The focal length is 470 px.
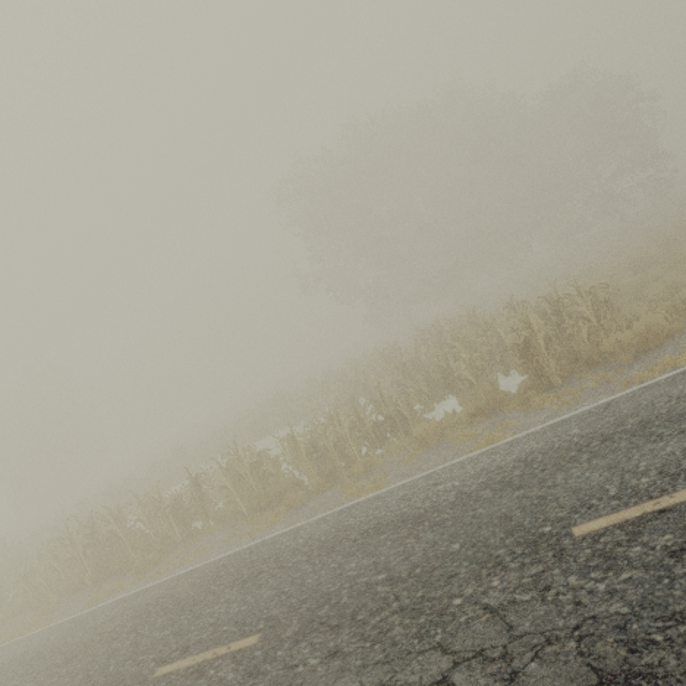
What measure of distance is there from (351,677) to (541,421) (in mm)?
6177

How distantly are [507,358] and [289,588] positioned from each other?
8.97 metres

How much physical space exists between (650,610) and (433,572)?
7.64 feet

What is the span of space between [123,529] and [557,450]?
12002 millimetres

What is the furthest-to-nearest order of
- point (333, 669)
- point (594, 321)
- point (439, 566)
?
point (594, 321) > point (439, 566) > point (333, 669)

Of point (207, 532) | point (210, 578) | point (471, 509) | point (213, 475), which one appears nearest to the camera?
point (471, 509)

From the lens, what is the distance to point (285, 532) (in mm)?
9497

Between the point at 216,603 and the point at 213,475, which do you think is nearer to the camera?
the point at 216,603

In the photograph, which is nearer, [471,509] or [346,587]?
[346,587]

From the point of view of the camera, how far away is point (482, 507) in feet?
21.3

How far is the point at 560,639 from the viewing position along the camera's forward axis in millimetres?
3874

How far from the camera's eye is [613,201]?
34634 millimetres

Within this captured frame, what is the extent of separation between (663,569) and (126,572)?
13.2 m

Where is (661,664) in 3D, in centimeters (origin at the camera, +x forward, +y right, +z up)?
(333, 221, -225)

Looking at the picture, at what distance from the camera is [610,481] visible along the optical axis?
5.68 meters

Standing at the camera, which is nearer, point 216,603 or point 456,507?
point 456,507

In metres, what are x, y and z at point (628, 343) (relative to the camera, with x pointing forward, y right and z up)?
(10.31, 6.02, -0.03)

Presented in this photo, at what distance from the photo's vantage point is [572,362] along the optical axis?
1160cm
